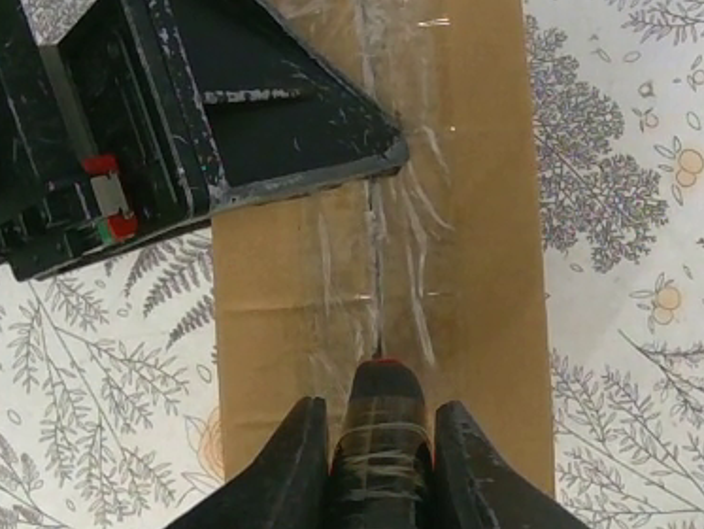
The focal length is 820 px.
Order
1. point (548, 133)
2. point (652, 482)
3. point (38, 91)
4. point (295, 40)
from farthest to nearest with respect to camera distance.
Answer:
point (548, 133), point (652, 482), point (295, 40), point (38, 91)

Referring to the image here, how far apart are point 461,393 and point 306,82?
0.095 m

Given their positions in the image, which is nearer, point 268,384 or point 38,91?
point 38,91

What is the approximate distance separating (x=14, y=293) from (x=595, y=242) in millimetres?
261

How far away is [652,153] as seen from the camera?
13.84 inches

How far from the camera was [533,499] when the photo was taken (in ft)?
0.318

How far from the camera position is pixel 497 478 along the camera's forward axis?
10.5cm

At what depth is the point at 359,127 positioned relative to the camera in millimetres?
227

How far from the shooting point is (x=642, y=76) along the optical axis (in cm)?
35.6

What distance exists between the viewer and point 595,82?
35.8cm

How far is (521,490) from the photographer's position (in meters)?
0.100

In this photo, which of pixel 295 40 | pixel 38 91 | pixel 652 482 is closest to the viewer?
pixel 38 91

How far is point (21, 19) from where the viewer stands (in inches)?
7.39

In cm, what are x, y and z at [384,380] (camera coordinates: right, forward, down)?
(0.6, 14.7, 2.1)

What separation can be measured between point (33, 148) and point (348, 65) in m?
0.097

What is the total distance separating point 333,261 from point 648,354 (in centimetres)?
17.2

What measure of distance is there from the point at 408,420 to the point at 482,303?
10.2 centimetres

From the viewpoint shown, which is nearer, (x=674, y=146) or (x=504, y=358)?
(x=504, y=358)

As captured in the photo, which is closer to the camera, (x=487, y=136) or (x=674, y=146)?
(x=487, y=136)

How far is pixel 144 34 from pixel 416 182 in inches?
3.62

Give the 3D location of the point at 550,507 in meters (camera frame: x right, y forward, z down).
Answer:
(0.024, 0.094, 0.029)

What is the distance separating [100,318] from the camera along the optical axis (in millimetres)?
371

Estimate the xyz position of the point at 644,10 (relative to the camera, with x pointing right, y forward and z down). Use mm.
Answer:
(129, 360, -111)
